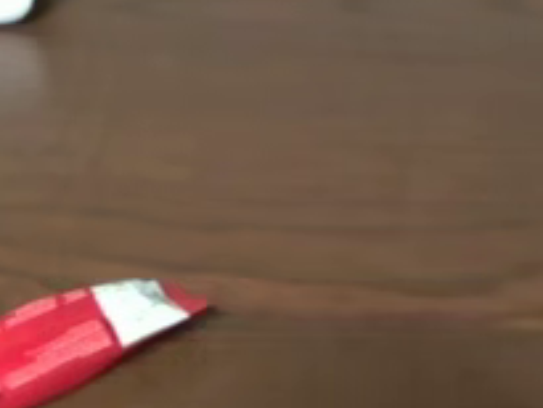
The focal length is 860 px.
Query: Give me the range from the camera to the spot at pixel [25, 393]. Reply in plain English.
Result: In this image, the depth of the spot at pixel [25, 393] is roughly 10.6in.
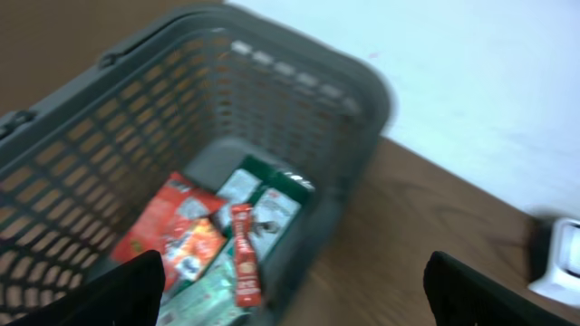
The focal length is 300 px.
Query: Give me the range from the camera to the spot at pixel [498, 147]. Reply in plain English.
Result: In this image, the depth of the spot at pixel [498, 147] is roughly 20.5in.
